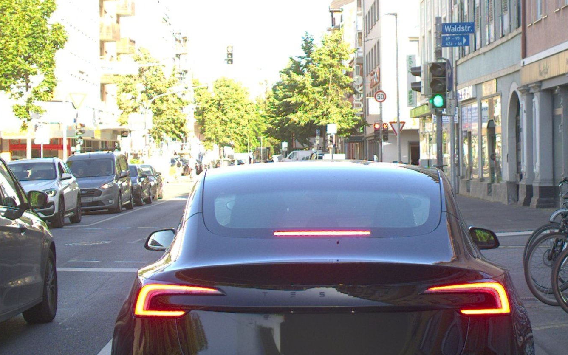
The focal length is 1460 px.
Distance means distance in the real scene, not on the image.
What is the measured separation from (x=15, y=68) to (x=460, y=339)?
1566 inches

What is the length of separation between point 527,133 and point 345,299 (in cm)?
3796

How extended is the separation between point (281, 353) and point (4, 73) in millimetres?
39723

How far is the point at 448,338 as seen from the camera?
5.63 meters

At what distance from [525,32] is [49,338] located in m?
31.2

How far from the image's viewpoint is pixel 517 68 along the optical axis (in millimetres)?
43037

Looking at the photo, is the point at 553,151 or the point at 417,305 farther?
the point at 553,151

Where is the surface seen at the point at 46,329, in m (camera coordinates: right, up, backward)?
(-2.06, -1.31, -12.70)

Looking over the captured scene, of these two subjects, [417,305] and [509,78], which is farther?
[509,78]

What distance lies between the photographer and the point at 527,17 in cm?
4181

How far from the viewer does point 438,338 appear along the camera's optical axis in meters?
5.70

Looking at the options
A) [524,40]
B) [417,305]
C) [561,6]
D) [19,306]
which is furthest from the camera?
[524,40]

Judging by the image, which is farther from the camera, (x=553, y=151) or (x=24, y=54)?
(x=24, y=54)

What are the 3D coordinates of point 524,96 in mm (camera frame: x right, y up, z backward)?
(6997, 2337, -42188)

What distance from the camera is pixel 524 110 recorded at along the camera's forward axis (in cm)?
4259

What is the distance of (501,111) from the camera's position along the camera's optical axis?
54.1 meters

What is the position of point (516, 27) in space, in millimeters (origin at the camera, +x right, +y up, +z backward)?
(6797, 4360, -42368)

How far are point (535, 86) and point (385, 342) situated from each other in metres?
33.8

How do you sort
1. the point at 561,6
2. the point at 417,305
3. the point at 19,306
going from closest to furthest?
the point at 417,305
the point at 19,306
the point at 561,6

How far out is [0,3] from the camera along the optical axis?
4506cm

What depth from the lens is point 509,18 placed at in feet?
147

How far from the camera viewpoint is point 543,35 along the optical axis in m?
38.5

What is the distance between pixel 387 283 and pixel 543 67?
3330 centimetres
